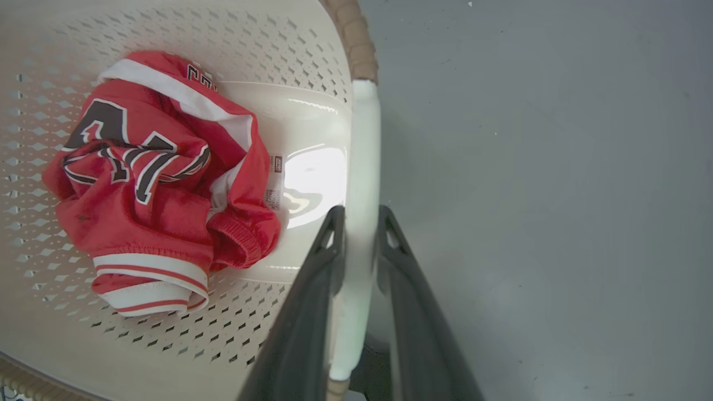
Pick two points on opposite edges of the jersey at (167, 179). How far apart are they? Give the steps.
True span: about 14.8 cm
Opposite edges: (65, 231), (258, 134)
Span in pixels = sqrt((258 - 65)^2 + (231 - 134)^2) = 216 px
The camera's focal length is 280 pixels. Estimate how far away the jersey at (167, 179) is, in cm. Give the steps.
Distance = focal length * true span / span in pixels = 280 * 14.8 / 216 = 19.2 cm
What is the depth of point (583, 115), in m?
0.24
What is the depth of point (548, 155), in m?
0.24
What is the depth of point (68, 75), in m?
0.19
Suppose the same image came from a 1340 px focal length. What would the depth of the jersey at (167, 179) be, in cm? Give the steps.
Distance = focal length * true span / span in pixels = 1340 * 14.8 / 216 = 91.8 cm
